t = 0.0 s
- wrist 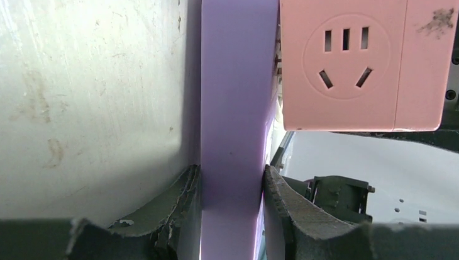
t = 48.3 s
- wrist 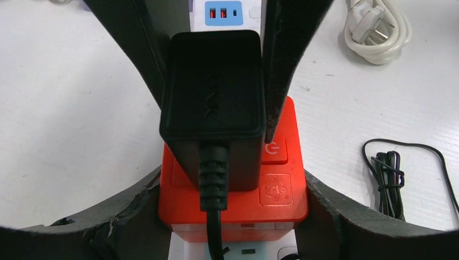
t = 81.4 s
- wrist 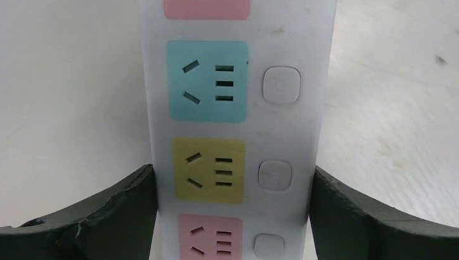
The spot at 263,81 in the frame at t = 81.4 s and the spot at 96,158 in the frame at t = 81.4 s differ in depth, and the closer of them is the spot at 263,81 in the frame at t = 81.4 s.
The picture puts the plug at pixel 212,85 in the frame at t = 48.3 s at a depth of 3 in.
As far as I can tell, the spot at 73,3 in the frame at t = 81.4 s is 6 in from the camera.
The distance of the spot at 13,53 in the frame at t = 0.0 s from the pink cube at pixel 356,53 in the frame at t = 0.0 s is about 4 in.
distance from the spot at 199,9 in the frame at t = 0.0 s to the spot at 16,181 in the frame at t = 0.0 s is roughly 4 in
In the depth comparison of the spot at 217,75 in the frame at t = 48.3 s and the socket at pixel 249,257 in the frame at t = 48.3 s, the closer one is the spot at 217,75 in the frame at t = 48.3 s.
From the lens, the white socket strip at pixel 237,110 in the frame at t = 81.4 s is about 5 in away.
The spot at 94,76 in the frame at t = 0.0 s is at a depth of 3 in.
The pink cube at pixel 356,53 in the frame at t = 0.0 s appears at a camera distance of 4 in.
